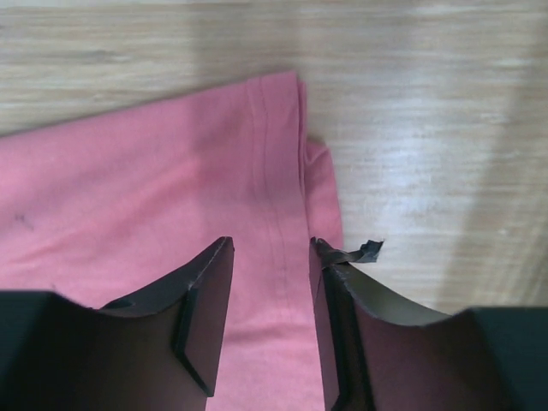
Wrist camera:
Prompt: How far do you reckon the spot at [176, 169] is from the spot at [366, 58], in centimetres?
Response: 10.2 centimetres

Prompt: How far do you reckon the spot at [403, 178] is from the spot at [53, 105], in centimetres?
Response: 17.3 centimetres

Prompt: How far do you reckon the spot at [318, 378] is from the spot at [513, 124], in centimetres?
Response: 18.7 centimetres

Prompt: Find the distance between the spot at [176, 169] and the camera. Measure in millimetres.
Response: 168 millimetres

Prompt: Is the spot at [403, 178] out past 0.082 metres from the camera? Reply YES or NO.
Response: YES

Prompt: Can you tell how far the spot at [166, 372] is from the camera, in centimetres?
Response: 6.4 centimetres

